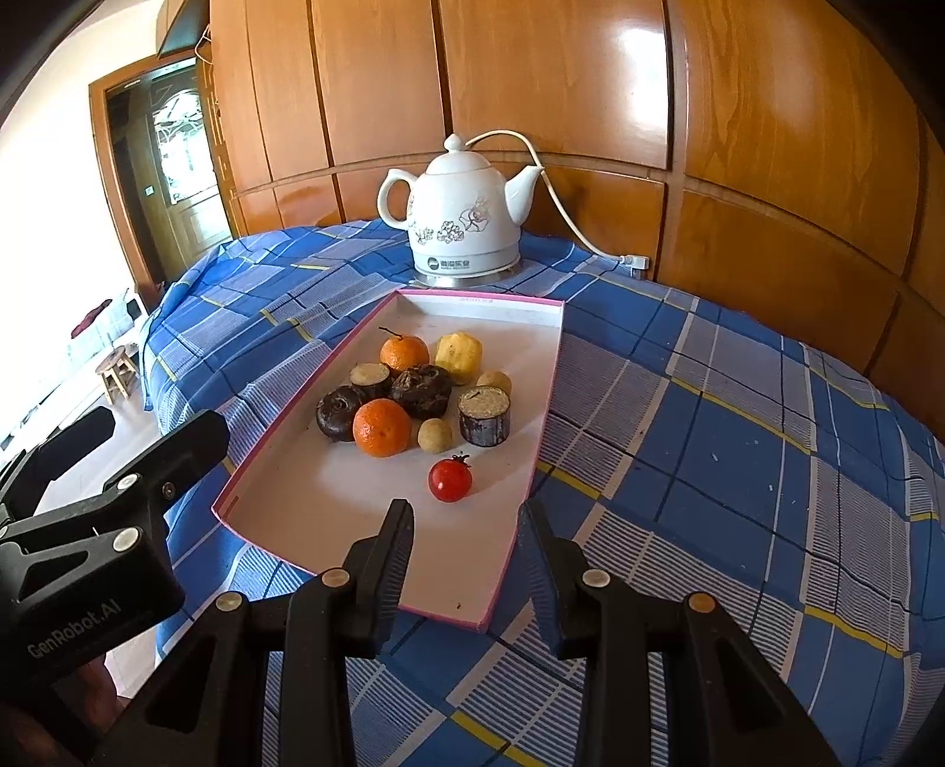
depth check: moving the white kettle to the tomato at (450, 479), does it go closer to the camera or farther from it?
Answer:
closer
can you tell me if the tomato at (450, 479) is down or up from the white kettle in the picture?
Answer:
down
Considering the gripper fingers open to 5 cm, is the tomato at (450, 479) too wide to fit between them?
Answer:
No.
